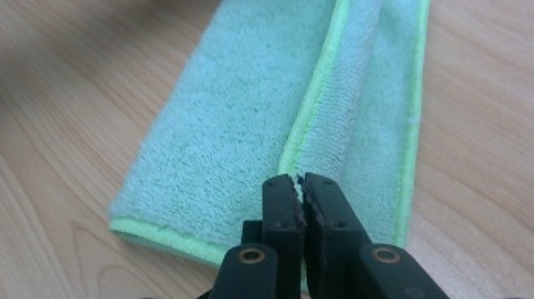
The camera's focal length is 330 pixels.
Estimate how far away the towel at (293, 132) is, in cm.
16.4
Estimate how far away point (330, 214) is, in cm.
8.1
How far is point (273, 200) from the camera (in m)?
0.091
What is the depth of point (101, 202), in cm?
16.6
